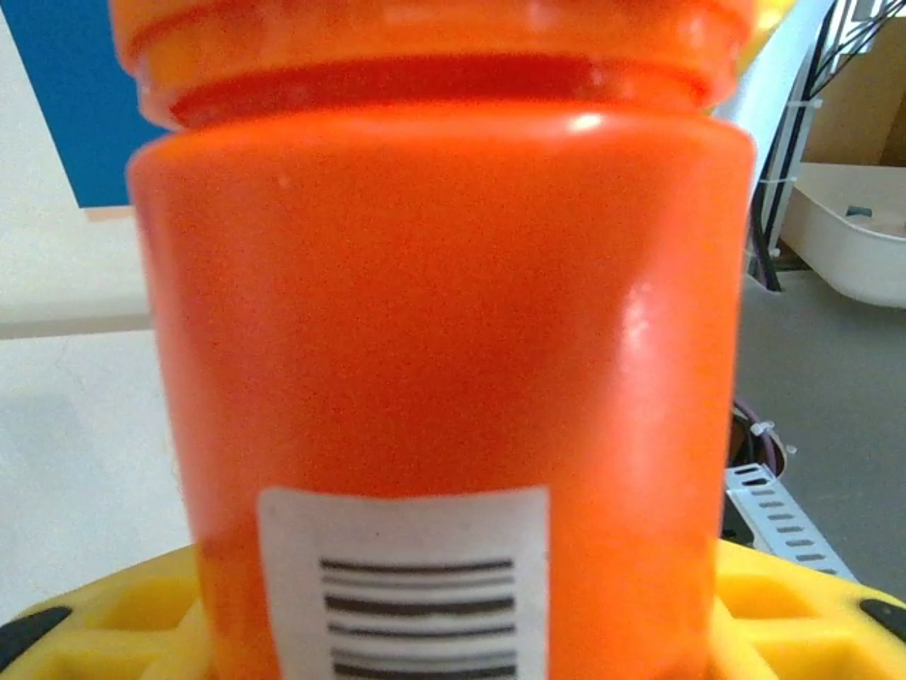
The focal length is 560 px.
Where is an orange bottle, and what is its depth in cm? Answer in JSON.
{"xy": [442, 225], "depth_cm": 4.3}
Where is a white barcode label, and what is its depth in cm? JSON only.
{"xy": [419, 588], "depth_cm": 4.8}
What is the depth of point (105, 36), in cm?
53.9
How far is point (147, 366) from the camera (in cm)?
57.3
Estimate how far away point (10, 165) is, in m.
0.59
